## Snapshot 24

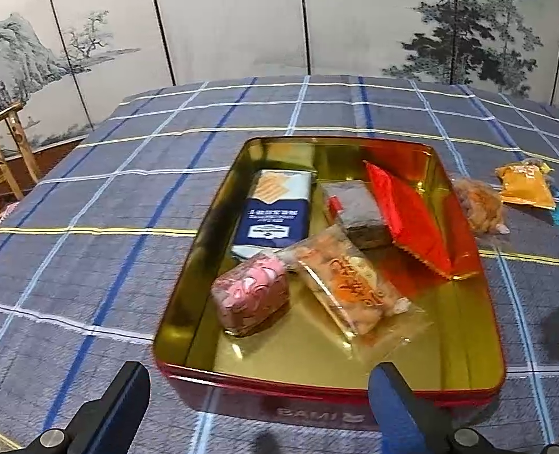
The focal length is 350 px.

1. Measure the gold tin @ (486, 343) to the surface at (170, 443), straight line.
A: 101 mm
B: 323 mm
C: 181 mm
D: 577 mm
C
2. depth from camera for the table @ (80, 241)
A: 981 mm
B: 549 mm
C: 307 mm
C
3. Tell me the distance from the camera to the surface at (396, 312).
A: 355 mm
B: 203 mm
B
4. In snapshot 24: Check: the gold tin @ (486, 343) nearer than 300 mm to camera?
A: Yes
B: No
A
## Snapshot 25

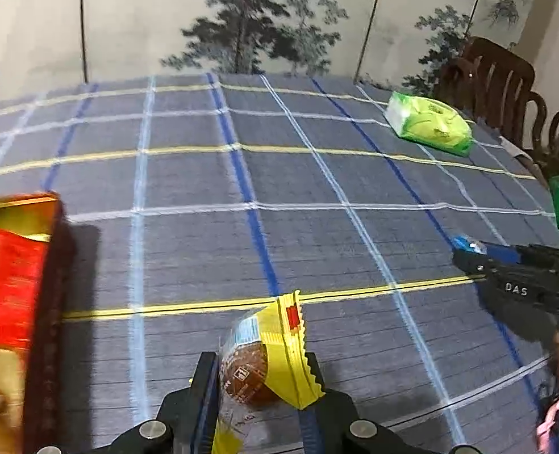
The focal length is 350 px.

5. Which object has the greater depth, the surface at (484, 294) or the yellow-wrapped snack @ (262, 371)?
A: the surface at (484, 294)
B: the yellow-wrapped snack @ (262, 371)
A
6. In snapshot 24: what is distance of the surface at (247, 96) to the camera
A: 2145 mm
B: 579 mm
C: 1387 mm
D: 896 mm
B
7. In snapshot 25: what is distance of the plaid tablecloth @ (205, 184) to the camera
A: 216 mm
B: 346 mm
B
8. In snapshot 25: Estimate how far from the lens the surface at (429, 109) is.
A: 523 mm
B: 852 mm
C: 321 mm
A
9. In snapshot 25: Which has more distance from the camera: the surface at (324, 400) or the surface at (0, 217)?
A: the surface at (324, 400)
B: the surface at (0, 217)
B
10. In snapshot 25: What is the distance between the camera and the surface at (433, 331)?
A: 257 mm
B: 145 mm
A
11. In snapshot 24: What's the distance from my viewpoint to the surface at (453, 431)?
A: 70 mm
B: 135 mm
A
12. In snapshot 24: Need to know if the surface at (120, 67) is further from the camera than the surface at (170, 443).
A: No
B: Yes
B
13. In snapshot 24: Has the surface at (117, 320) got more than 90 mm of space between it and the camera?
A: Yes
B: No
A
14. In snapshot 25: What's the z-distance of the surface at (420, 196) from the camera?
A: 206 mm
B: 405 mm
B
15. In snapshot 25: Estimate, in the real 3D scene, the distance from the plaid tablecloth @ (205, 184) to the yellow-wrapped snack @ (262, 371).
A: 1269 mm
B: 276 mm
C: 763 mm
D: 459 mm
B
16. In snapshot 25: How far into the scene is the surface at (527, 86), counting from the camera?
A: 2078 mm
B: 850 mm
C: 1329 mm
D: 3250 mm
C
